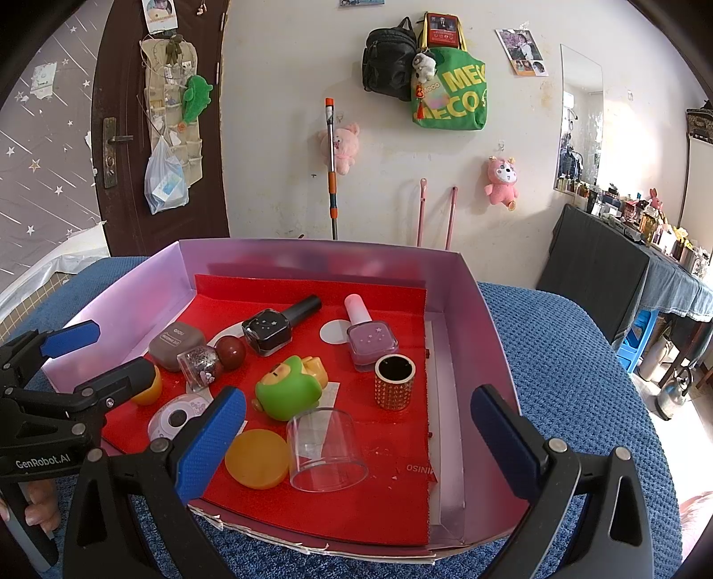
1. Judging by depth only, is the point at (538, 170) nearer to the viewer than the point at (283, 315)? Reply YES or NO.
NO
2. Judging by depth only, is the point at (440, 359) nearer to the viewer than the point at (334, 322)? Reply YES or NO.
YES
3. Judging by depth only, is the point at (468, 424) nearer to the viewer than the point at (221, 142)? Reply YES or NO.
YES
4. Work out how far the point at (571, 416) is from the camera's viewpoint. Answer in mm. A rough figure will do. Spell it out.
one hundred fifty-six millimetres
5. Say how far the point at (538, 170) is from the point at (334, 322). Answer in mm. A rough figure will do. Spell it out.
one thousand three hundred seventy-seven millimetres
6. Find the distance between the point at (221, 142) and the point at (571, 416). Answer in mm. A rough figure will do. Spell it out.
one thousand six hundred fifty-seven millimetres
